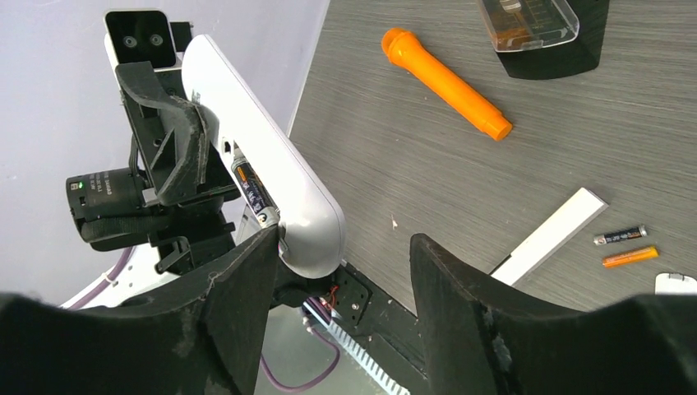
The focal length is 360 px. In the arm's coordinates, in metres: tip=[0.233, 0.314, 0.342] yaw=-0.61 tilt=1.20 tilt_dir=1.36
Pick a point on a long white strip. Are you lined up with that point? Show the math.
Long white strip: at (551, 234)
Spot straight below the gripper: (343, 238)
Error right in the picture ≈ -0.003 m
Error up in the picture ≈ 0.013 m
Picture right, in the arm's axes = (cos(yaw), sin(yaw)) = (cos(-0.61), sin(-0.61)) = (0.820, -0.573)
Picture up, in the arm's axes = (-sin(yaw), cos(yaw)) = (0.573, 0.820)
Move = error right · picture right + error up · picture up = -0.003 · (0.820, -0.573) + 0.013 · (0.573, 0.820) = (0.005, 0.012) m
New position = tip + move = (0.233, 0.314) + (0.005, 0.012) = (0.238, 0.326) m
Distance to move = √(0.005² + 0.012²) = 0.013 m
Lined up (within 0.02 m)? 0.013 < 0.02, so yes
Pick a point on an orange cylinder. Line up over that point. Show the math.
Orange cylinder: at (448, 82)
Spot straight below the gripper: (343, 238)
Error right in the picture ≈ -0.104 m (as if seen from straight overhead; perspective puts the point's pixel right of the landing spot)
Error up in the picture ≈ 0.209 m
Picture right, in the arm's axes = (cos(yaw), sin(yaw)) = (cos(-0.61), sin(-0.61)) = (0.820, -0.573)
Picture up, in the arm's axes = (-sin(yaw), cos(yaw)) = (0.573, 0.820)
Move = error right · picture right + error up · picture up = -0.104 · (0.820, -0.573) + 0.209 · (0.573, 0.820) = (0.034, 0.231) m
New position = tip + move = (0.233, 0.314) + (0.034, 0.231) = (0.267, 0.545) m
Distance to move = √(0.034² + 0.231²) = 0.233 m
Lined up before moving (within 0.02 m)? 0.233 ≥ 0.02, so no
